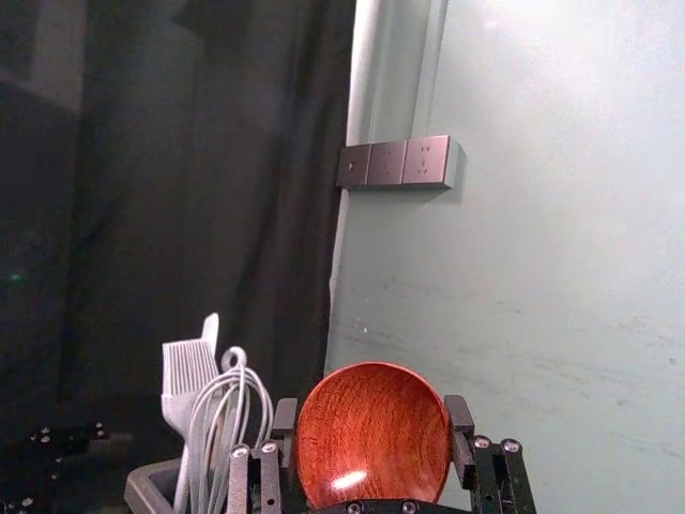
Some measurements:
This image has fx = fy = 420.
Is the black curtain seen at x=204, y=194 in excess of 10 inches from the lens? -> Yes.
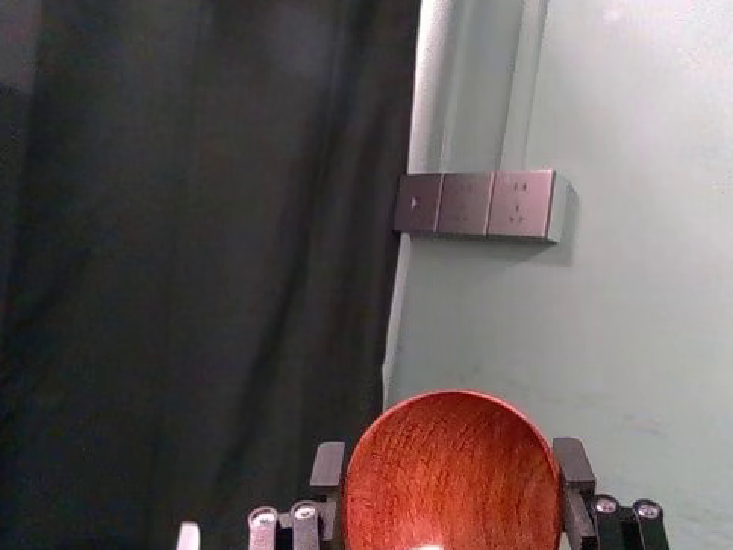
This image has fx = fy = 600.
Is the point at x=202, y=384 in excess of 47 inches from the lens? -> No.
